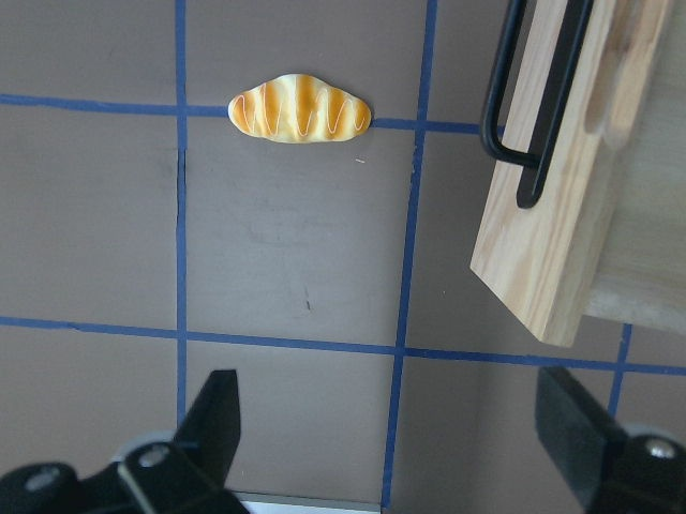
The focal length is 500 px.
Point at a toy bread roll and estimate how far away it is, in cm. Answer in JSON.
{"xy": [300, 107], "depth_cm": 44.5}
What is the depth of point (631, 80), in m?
0.201
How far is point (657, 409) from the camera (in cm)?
52.7
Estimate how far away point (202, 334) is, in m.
0.527
